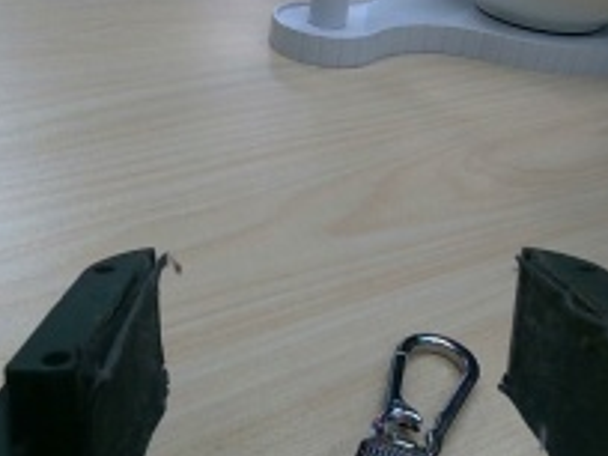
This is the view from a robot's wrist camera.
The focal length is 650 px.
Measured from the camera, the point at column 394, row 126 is 27.2 centimeters away.
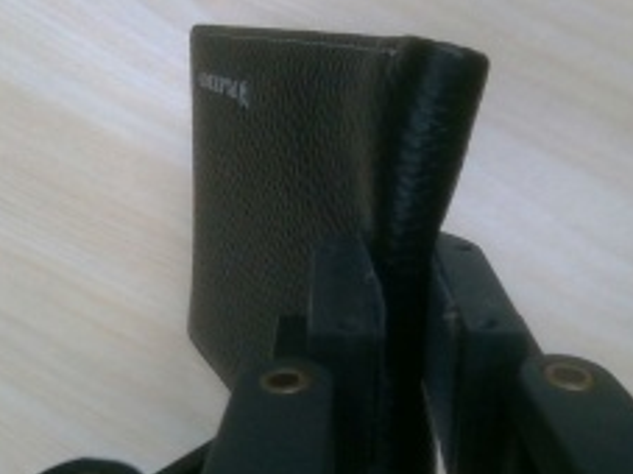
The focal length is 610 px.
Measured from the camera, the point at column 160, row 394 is 22.0 centimeters away.
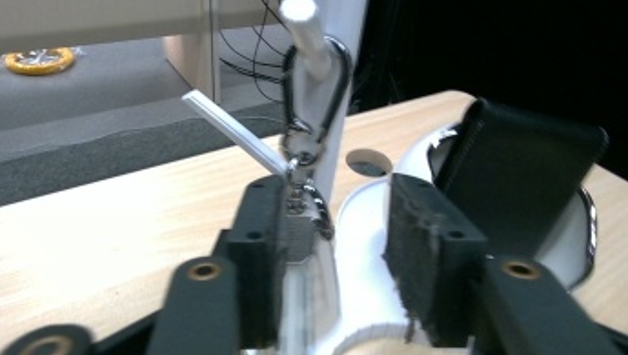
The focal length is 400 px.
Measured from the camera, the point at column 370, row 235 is 29.8 centimeters away.
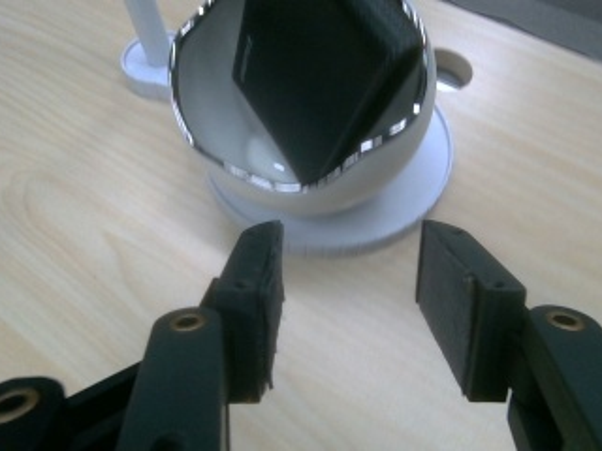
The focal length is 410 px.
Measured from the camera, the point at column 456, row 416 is 20.2 centimeters away.
